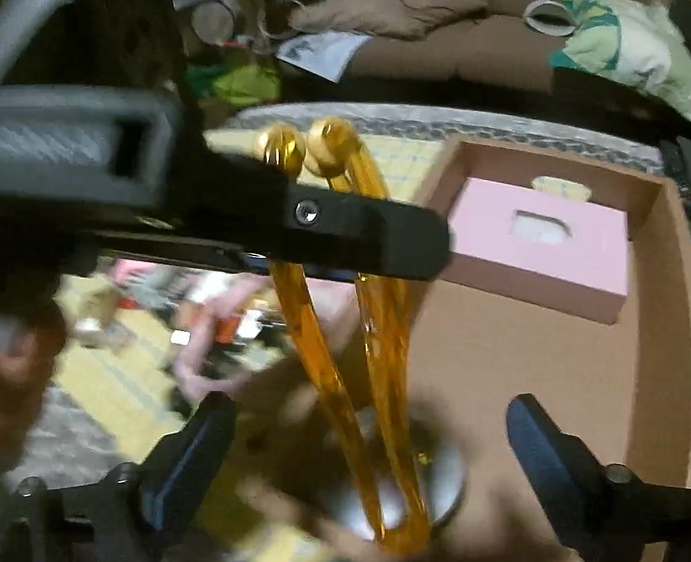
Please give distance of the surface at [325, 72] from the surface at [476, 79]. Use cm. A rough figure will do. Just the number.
45
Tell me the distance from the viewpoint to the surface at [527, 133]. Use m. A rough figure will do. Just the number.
0.50
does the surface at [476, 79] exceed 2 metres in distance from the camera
no
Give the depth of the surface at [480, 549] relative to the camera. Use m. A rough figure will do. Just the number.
0.20
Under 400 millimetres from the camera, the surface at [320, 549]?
yes
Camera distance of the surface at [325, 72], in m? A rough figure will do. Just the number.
1.04
